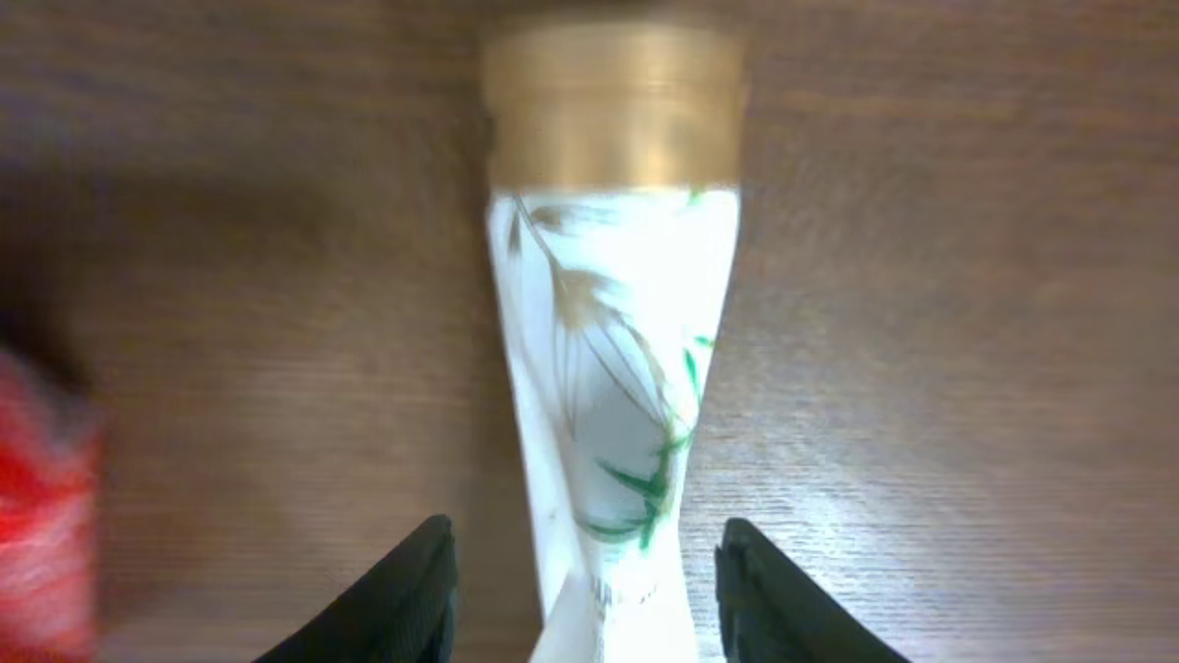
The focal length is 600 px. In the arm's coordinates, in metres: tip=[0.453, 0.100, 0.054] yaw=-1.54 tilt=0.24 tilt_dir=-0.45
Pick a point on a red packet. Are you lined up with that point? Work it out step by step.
Red packet: at (46, 415)
Going straight down, the gripper lands at: (557, 413)
Error right in the image ≈ -0.119 m
Error up in the image ≈ 0.005 m
Image right, in the arm's axes = (cos(yaw), sin(yaw)) = (cos(-1.54), sin(-1.54)) = (0.031, -1.000)
Image up, in the arm's axes = (-sin(yaw), cos(yaw)) = (1.000, 0.031)
Move = error right × image right + error up × image up = -0.119 × (0.031, -1.000) + 0.005 × (1.000, 0.031) = (0.001, 0.119) m
Goal = tip + move = (0.453, 0.100) + (0.001, 0.119) = (0.454, 0.219) m
Length of the move = √(0.001² + 0.119²) = 0.119 m
Lined up (within 0.02 m)? 0.119 ≥ 0.02, so no
